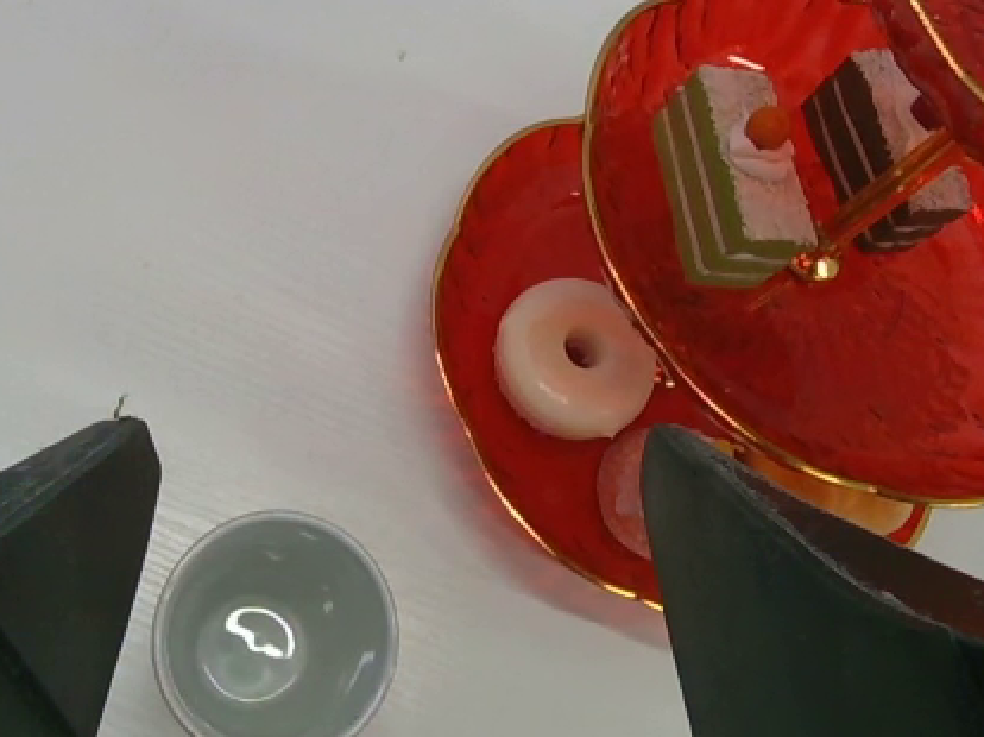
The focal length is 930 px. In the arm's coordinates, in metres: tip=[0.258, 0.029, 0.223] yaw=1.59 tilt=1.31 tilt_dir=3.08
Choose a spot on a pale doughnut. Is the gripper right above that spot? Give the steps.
Pale doughnut: at (576, 369)
Where the gripper would land: (286, 581)
Gap right in the picture ≈ 0.115 m
Gap up in the picture ≈ 0.094 m
Picture right, in the arm's axes = (cos(yaw), sin(yaw)) = (cos(1.59), sin(1.59)) = (-0.019, 1.000)
Picture up, in the arm's axes = (-sin(yaw), cos(yaw)) = (-1.000, -0.019)
Move = gap right · picture right + gap up · picture up = 0.115 · (-0.019, 1.000) + 0.094 · (-1.000, -0.019) = (-0.096, 0.113) m
New position = tip + move = (0.258, 0.029) + (-0.096, 0.113) = (0.162, 0.142) m
Length of the move = √((-0.096)² + 0.113²) = 0.148 m
Lined up (within 0.02 m)? 0.148 ≥ 0.02, so no
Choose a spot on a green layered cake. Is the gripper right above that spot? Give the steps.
Green layered cake: at (735, 191)
Where the gripper would land: (286, 581)
Gap right in the picture ≈ 0.120 m
Gap up in the picture ≈ 0.110 m
Picture right, in the arm's axes = (cos(yaw), sin(yaw)) = (cos(1.59), sin(1.59)) = (-0.019, 1.000)
Picture up, in the arm's axes = (-sin(yaw), cos(yaw)) = (-1.000, -0.019)
Move = gap right · picture right + gap up · picture up = 0.120 · (-0.019, 1.000) + 0.110 · (-1.000, -0.019) = (-0.112, 0.118) m
New position = tip + move = (0.258, 0.029) + (-0.112, 0.118) = (0.146, 0.147) m
Length of the move = √((-0.112)² + 0.118²) = 0.163 m
Lined up (within 0.02 m)? 0.163 ≥ 0.02, so no
